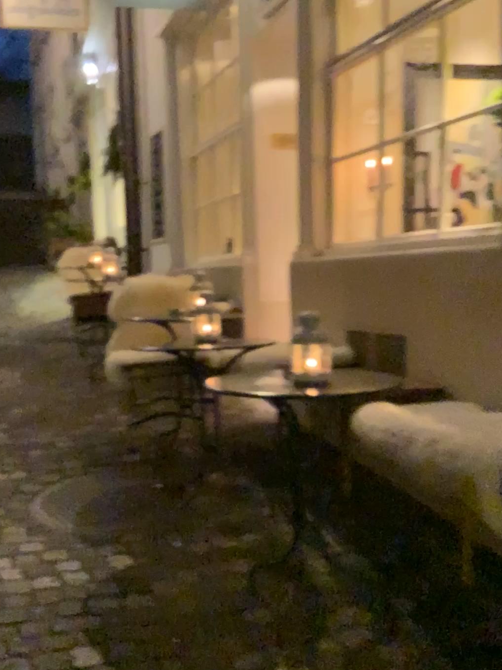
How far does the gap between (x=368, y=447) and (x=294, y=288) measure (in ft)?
5.67

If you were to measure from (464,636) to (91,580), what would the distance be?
1.23 metres

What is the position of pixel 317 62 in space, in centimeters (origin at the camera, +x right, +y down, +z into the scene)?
(35, -144, 429)

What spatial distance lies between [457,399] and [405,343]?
45 cm

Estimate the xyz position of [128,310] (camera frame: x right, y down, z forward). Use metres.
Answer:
(-0.69, -0.14, 4.48)

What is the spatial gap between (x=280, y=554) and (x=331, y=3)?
9.55 ft

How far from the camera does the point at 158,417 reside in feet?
15.1

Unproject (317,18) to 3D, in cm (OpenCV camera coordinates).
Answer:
(35, -166, 428)

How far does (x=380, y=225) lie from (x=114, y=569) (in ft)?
6.99

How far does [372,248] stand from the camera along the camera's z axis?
11.7ft

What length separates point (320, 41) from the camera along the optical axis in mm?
4280

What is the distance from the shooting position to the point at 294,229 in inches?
176

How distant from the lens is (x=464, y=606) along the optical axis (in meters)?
2.47

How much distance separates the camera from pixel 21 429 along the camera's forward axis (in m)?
4.42

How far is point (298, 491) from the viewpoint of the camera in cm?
244

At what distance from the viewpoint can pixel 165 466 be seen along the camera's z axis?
3835 millimetres

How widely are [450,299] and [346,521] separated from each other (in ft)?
3.11

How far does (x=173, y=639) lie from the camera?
2332 mm
